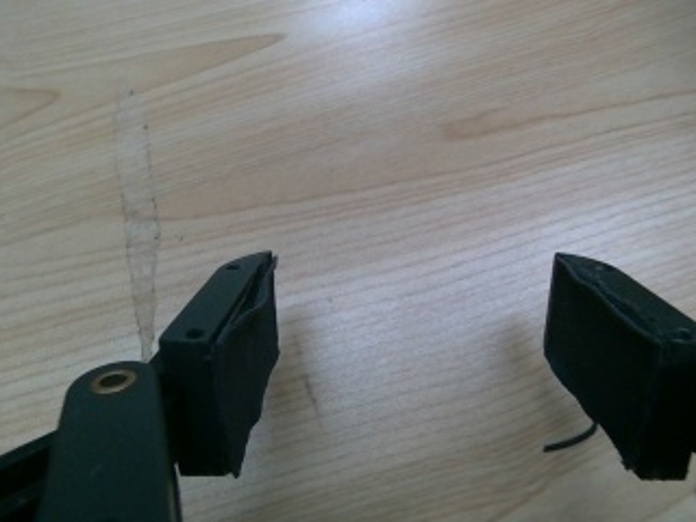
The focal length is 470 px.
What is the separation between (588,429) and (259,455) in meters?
0.073

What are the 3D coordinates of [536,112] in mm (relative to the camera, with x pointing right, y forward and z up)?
(55, 136, 44)

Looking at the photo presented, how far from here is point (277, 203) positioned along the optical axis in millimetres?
129

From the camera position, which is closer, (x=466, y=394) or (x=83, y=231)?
(x=466, y=394)

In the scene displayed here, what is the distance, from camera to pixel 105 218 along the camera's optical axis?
0.130 m

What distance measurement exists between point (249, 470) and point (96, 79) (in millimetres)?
126

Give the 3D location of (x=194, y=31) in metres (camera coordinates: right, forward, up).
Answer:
(-0.050, 0.156, 0.075)

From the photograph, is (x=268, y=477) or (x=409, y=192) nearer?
(x=268, y=477)

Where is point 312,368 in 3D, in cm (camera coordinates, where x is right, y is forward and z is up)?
(-0.8, 11.1, -2.5)

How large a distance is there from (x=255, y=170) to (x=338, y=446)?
0.076 m

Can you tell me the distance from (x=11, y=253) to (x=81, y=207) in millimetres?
21

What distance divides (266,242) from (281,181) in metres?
0.019

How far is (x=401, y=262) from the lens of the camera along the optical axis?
0.393ft

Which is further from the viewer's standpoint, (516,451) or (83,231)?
(83,231)

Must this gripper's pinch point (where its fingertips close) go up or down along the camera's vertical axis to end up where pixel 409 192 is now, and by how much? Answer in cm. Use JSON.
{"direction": "up", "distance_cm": 2.5}

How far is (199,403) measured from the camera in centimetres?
6.7

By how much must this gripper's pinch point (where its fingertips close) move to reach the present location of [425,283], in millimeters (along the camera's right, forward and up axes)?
(3, 5, 1)

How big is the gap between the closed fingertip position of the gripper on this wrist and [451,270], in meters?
0.013

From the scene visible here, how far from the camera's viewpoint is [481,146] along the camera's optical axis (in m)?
0.132

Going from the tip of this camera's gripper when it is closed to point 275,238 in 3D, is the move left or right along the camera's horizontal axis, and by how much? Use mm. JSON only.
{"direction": "left", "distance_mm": 35}

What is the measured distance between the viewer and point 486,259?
4.67 inches

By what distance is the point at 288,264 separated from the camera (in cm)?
12.1

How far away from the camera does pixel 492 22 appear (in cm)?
15.0

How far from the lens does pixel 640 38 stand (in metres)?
0.145
